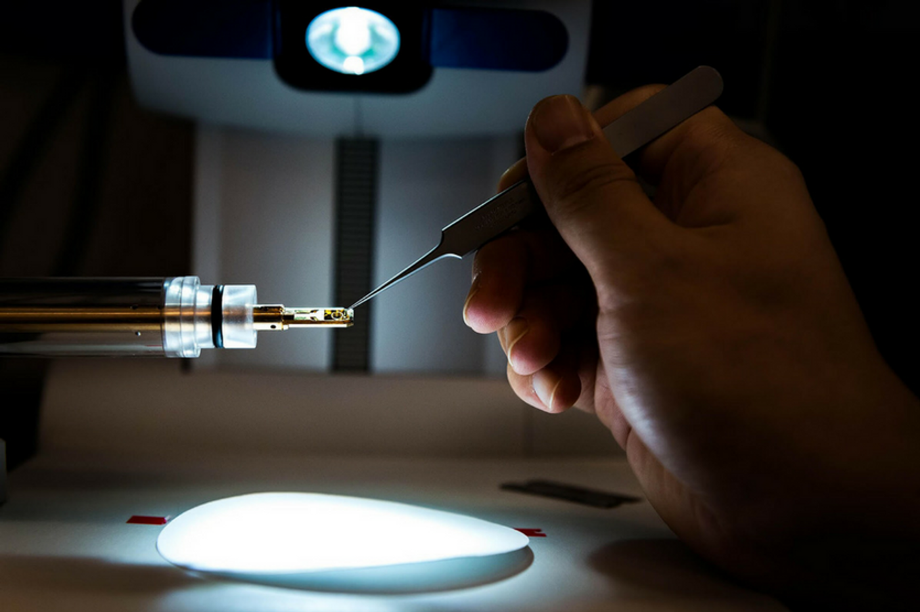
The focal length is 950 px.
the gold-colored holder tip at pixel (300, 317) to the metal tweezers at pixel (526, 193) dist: 0.08 m
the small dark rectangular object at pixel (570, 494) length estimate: 0.05 m
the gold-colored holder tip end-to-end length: 0.03 m
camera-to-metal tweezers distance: 0.29 m
